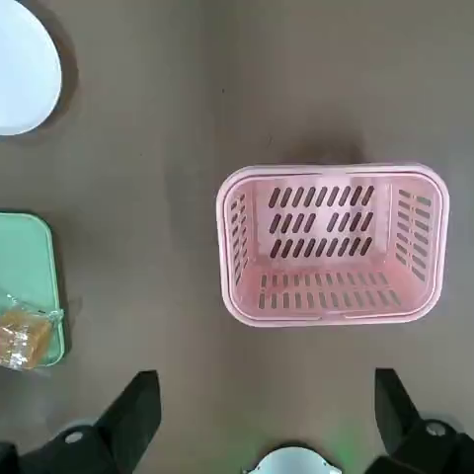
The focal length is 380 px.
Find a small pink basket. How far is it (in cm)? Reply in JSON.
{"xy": [326, 244], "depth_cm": 61.6}
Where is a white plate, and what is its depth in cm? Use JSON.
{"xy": [17, 59], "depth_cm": 53.1}
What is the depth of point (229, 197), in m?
0.444
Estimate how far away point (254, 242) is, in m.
0.607
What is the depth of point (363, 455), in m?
0.725
